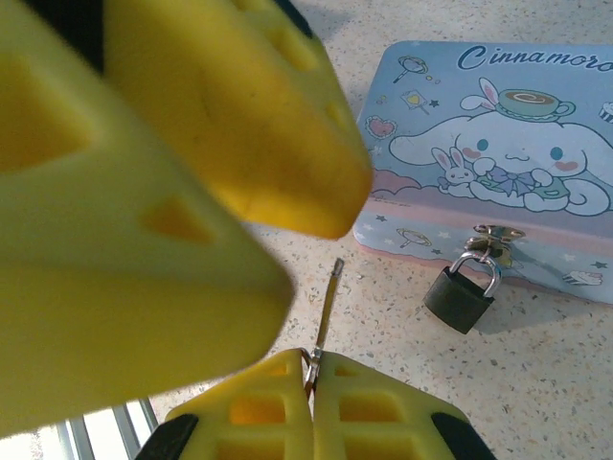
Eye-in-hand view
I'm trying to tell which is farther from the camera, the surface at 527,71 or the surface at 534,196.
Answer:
surface at 527,71
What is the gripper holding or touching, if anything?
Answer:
A small metal key
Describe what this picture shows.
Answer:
Yellow gripper fingers hold a small key above a speckled surface, near a light blue Cinnamoroll tin fastened with a dark padlock.
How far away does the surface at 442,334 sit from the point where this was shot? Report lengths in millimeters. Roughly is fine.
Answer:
227
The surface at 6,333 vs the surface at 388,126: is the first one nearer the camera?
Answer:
Yes
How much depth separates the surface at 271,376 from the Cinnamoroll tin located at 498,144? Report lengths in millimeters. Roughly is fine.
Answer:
119
